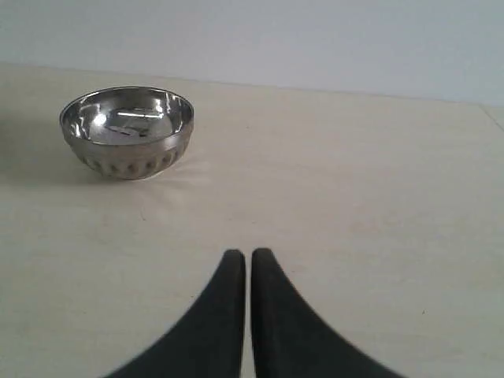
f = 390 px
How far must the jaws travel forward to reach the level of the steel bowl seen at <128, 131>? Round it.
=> 14 in
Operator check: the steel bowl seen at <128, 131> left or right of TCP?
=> Left
